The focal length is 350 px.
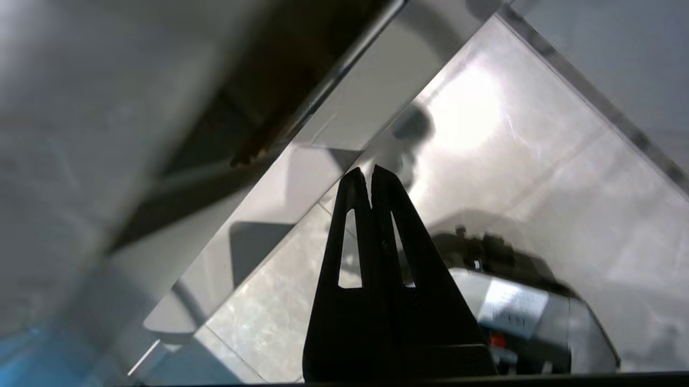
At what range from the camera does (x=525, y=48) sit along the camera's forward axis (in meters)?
0.743

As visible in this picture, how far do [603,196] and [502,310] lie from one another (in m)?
0.390

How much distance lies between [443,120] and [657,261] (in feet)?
1.972

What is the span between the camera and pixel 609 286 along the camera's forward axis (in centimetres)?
85.0

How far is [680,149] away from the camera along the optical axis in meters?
0.578

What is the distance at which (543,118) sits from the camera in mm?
776

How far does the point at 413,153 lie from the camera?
86.3 cm

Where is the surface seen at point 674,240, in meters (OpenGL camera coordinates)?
(0.759, -0.096, -0.782)

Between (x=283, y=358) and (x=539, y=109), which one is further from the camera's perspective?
(x=283, y=358)

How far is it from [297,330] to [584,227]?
2.685 feet

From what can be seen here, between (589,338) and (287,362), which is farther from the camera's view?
(287,362)

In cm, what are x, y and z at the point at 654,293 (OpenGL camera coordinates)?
(75.9, -23.0, -83.0)

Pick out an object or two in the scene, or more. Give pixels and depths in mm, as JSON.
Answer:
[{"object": "tiled floor", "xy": [484, 134], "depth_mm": 812}]

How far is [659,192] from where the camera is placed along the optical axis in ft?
2.507

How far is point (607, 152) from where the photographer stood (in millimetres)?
763

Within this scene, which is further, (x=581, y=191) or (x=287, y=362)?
(x=287, y=362)

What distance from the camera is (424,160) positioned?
86.1 cm

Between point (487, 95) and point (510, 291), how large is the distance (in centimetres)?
43.4
